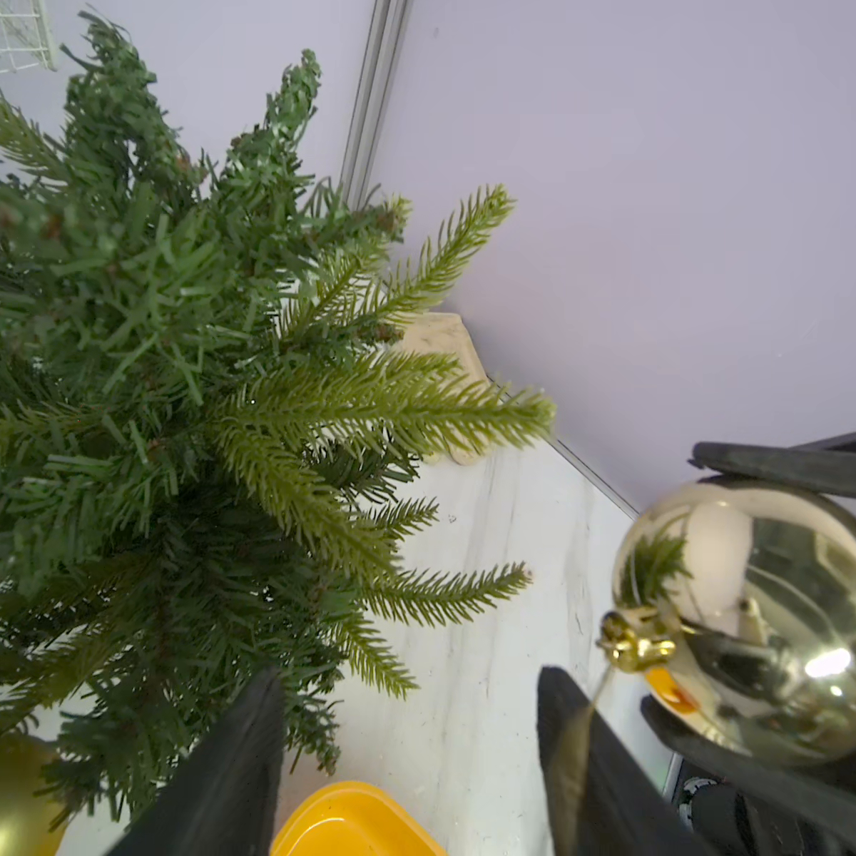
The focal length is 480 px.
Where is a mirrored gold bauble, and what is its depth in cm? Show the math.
Pixel: (767, 623)
Edges: (680, 721), (852, 515)
Span in pixels = √((852 − 680)² + (721 − 515)²) = 268 px
Real span ≈ 5.4 cm
Distance from the camera = focal length × real span / span in pixels = 480 × 5.4 / 268 = 9.7 cm
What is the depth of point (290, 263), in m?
0.135
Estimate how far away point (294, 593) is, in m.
0.191
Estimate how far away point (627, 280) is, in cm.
56.5
